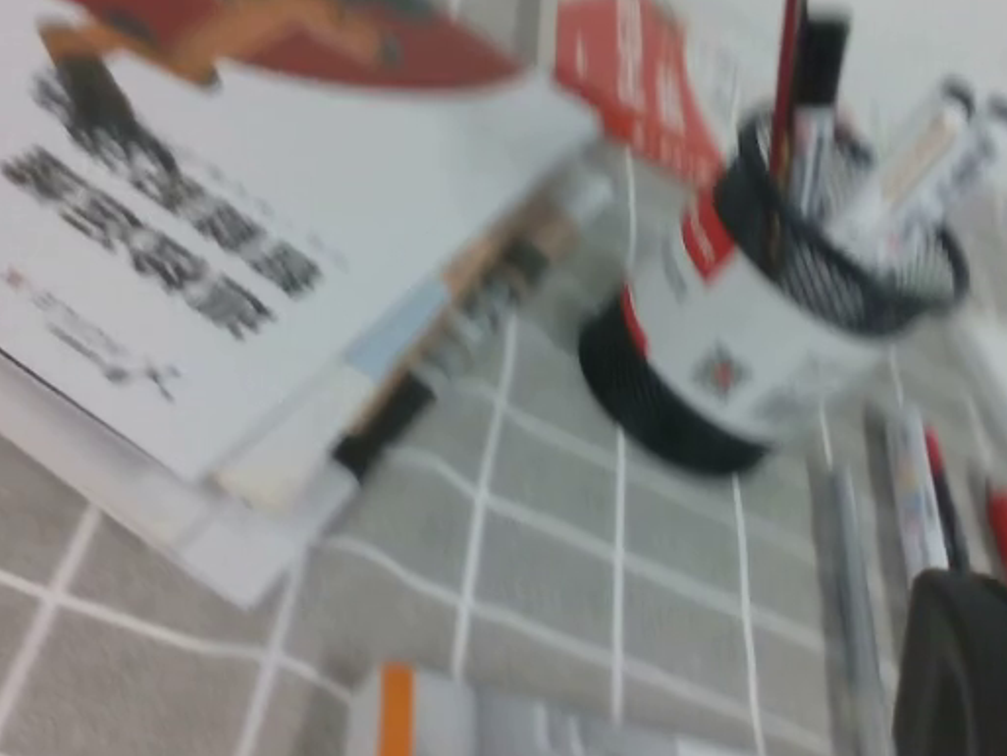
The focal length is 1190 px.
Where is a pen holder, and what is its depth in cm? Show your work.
Position in the image: (746, 321)
Edges: (668, 237), (852, 383)
Apparent size = sqrt((852 - 668)^2 + (383 - 237)^2) = 235 px
Actual size: about 7.5 cm
Depth = focal length * actual size / apparent size = 1190 * 7.5 / 235 = 38.0 cm
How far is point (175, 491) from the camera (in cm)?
28.0
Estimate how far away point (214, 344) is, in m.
0.300
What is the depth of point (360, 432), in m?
0.328
